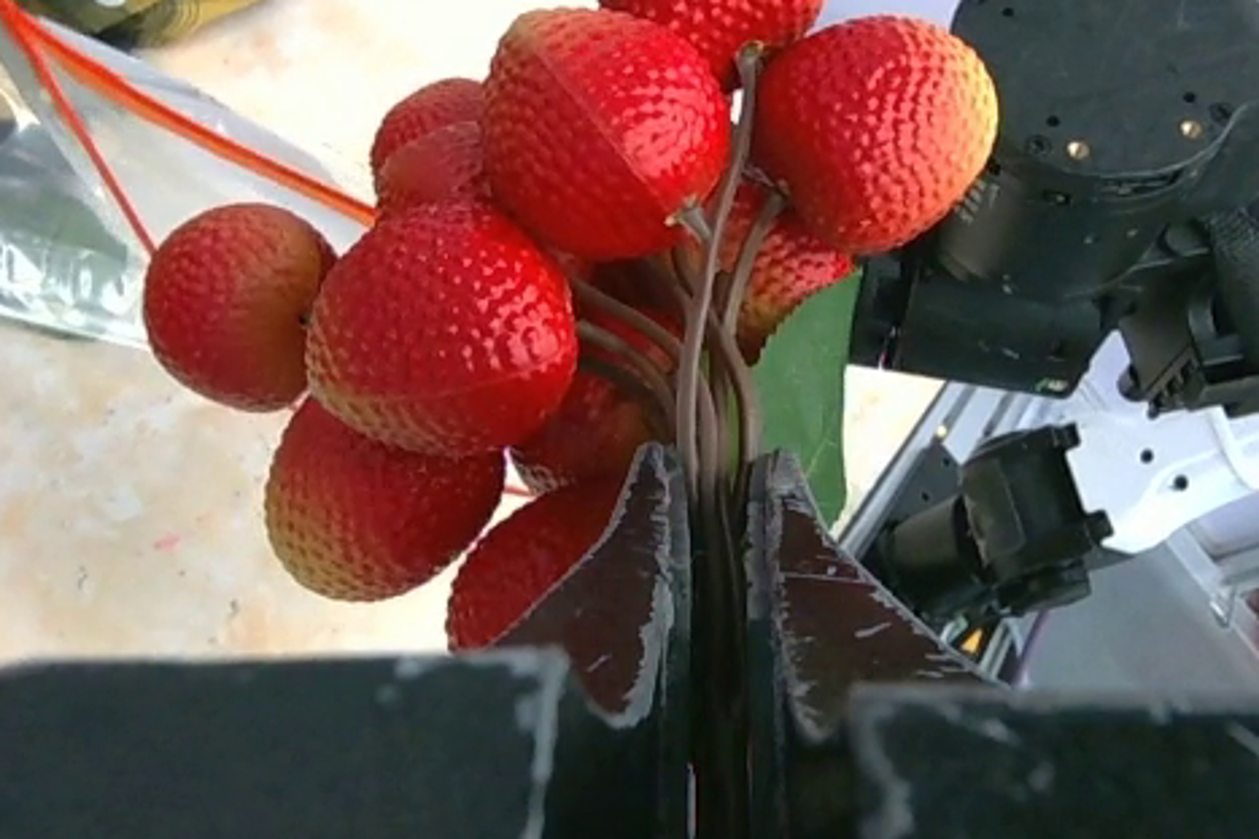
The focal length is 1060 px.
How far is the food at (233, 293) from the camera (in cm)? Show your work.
Actual size ≈ 3.1 cm
Endpoints: (211, 397), (253, 207)
Size in the image = √((253 - 211)² + (397 - 207)²) = 195 px
Distance = focal length · actual size / size in the image = 1060 · 3.1 / 195 = 16.9 cm
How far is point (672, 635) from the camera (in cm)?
8.4
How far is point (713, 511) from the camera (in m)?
0.123
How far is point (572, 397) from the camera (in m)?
0.162
